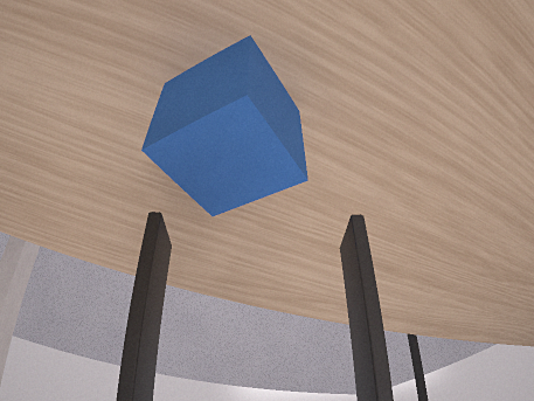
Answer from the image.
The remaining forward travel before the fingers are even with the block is 30mm.
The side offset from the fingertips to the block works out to 9mm left.
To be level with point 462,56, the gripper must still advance 78mm.
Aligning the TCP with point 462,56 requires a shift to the right.
